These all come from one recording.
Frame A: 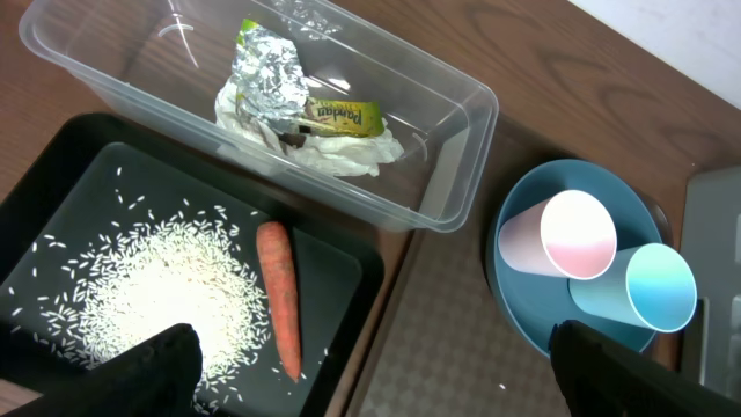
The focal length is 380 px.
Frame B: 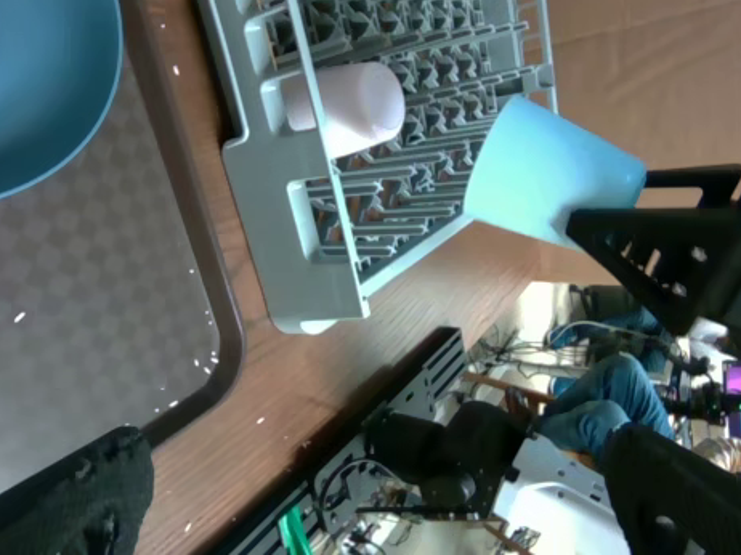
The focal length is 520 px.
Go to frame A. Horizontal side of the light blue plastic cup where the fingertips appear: left
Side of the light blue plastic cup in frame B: right.
